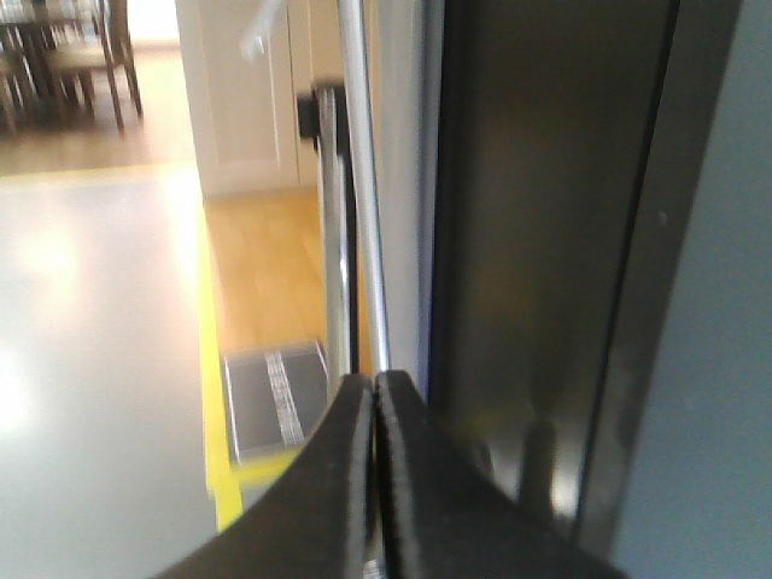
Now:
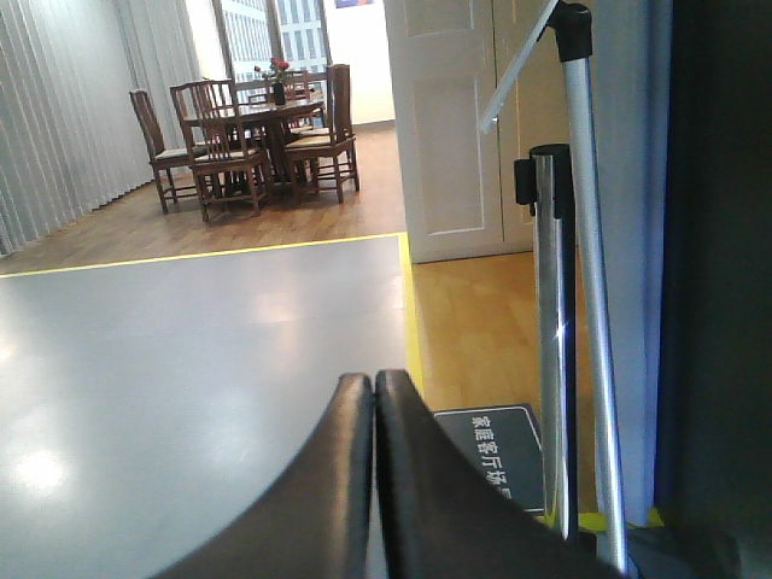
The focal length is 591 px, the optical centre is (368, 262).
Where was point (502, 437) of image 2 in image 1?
[293, 370]
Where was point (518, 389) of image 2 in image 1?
[310, 325]
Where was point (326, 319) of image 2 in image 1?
[104, 259]
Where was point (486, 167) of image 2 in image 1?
[280, 99]
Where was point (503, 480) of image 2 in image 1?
[293, 410]
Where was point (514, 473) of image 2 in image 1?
[302, 403]
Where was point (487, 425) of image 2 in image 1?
[279, 359]
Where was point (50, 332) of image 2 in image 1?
out of view
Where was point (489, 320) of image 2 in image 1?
[283, 256]
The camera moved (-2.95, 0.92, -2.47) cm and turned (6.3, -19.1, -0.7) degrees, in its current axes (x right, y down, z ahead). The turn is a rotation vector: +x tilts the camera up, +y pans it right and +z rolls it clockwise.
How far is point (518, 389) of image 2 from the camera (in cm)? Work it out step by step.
Match in image 1: (310, 325)
Lens distortion: small
With the camera's turn undone = (310, 325) rotated by (-6.3, 19.1, 0.7) degrees = (510, 395)
Disparity in x = 510 - 518 = -8 px, too small to triangulate
Estimated depth ≈ 181.0 cm
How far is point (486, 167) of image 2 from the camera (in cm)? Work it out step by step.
Match in image 1: (280, 99)
Lens distortion: small
With the camera's turn undone = (280, 99) rotated by (-6.3, 19.1, 0.7) degrees = (480, 167)
Disparity in x = 480 - 486 = -6 px, too small to triangulate
Estimated depth ≈ 279.1 cm
